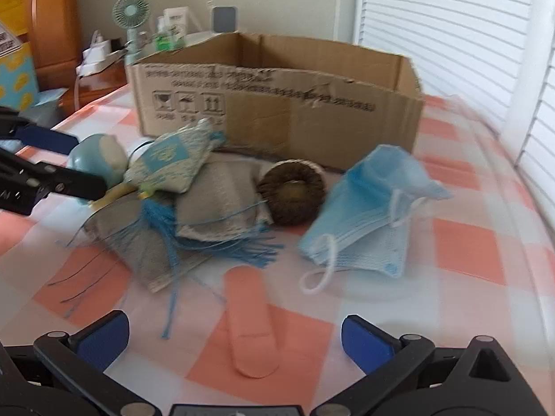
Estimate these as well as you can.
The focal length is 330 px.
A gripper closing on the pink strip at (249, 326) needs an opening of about 0.023 metres.
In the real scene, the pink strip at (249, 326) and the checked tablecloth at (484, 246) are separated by 0.178 metres, point to point.
